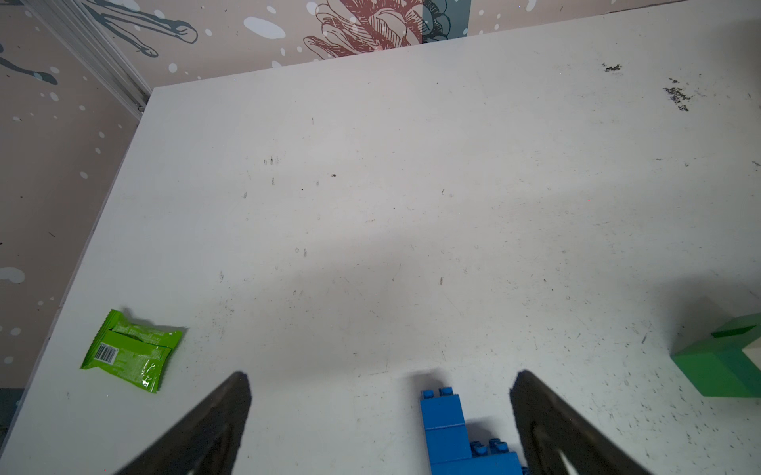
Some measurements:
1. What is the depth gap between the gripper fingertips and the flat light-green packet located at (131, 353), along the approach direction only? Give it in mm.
121 millimetres
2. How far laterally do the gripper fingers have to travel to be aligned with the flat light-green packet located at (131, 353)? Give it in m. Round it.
0.24 metres to the left
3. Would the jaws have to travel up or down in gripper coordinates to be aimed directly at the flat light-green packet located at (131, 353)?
down
